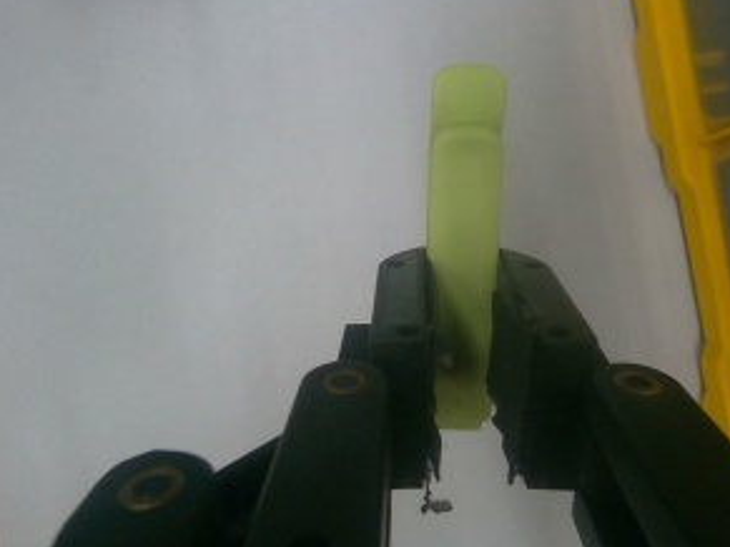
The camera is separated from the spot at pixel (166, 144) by 27.3 cm.
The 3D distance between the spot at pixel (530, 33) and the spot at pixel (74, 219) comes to 24.5 cm.
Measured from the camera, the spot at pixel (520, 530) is 27.4 cm away.
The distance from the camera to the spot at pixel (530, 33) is 27.4 cm.
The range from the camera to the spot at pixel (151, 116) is 27.3 cm.
